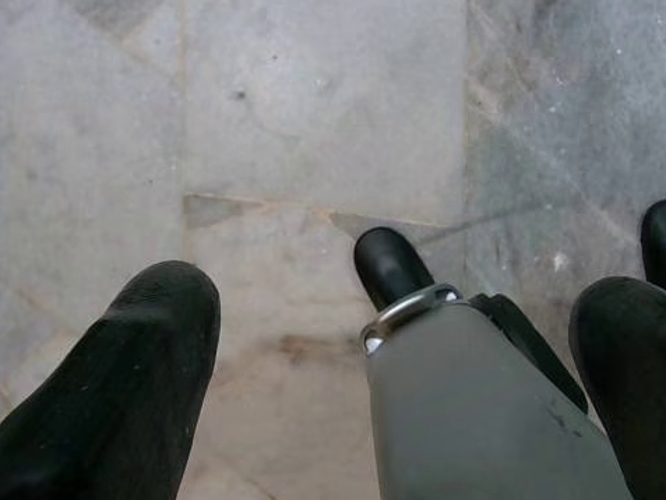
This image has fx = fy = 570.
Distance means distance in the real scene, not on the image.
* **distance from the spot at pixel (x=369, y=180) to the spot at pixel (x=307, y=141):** 8 centimetres
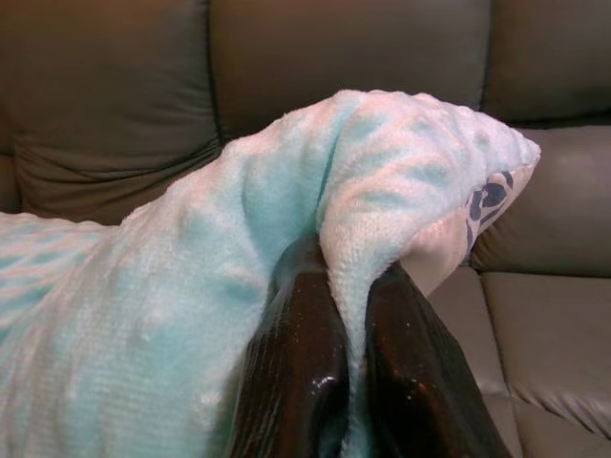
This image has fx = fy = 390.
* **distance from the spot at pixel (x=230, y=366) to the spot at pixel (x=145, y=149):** 89 centimetres
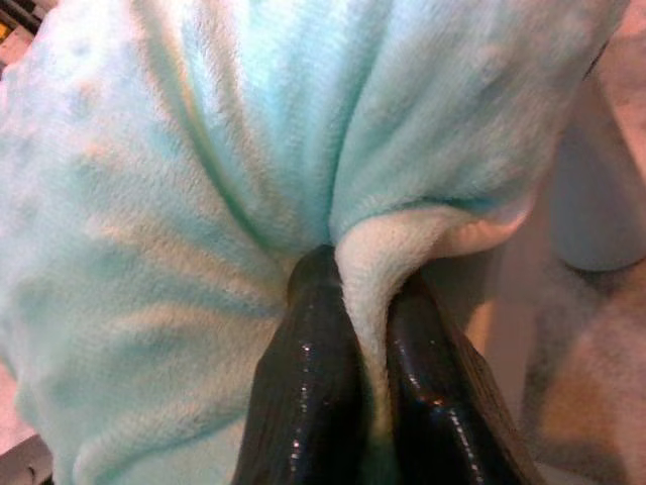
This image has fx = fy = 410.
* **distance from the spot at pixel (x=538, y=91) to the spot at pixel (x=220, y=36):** 6 centimetres
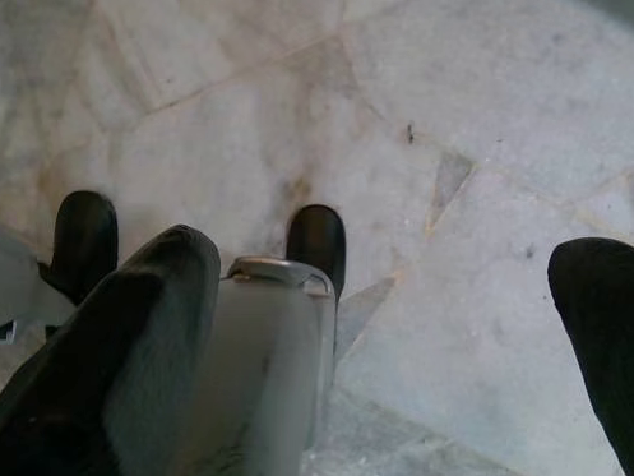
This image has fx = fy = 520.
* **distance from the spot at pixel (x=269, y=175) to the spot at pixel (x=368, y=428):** 33 centimetres
